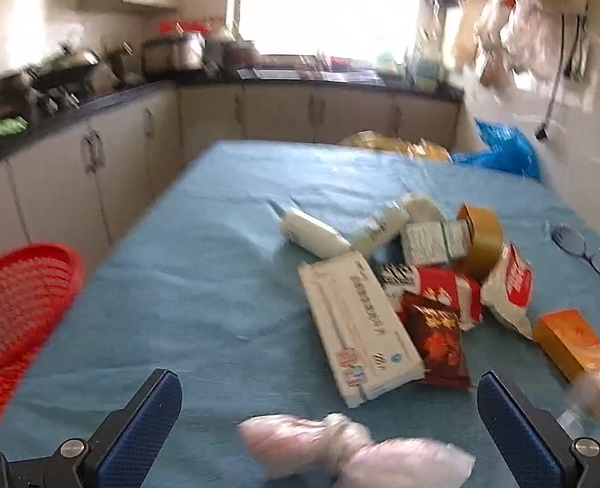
<question>For this image, is the camera closer to the spot at (396, 83) or not, when compared with the spot at (493, 11)?</question>
<answer>No.</answer>
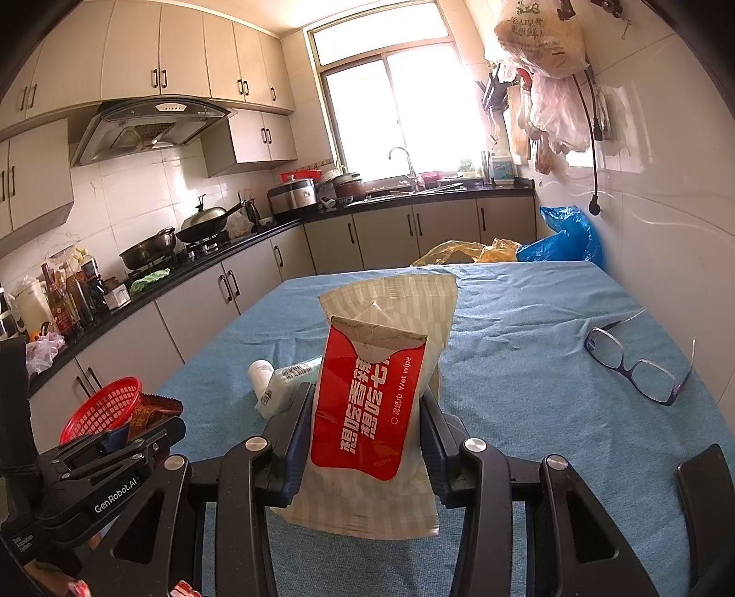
<question>For this image, is the camera closer to the spot at (345, 552) or not, when compared with the spot at (564, 271)?</question>
<answer>Yes.</answer>
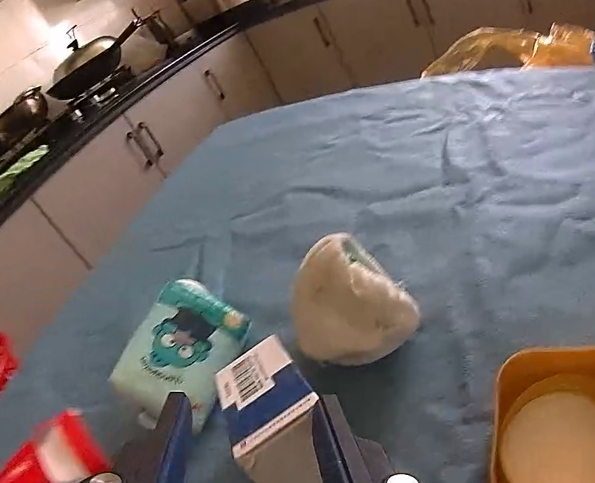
<question>For this image, is the camera closer to the spot at (117, 22) or not, when compared with the spot at (310, 255)?</question>
<answer>No.</answer>
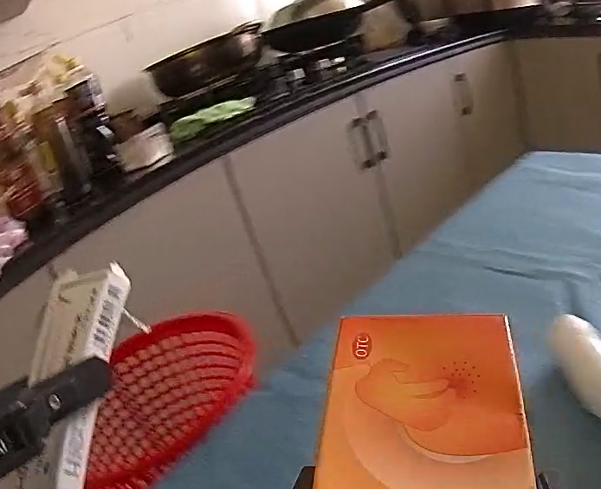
<question>For this image, is the camera closer to the spot at (593, 403) or not, when compared with the spot at (565, 39)?</question>
<answer>Yes.</answer>
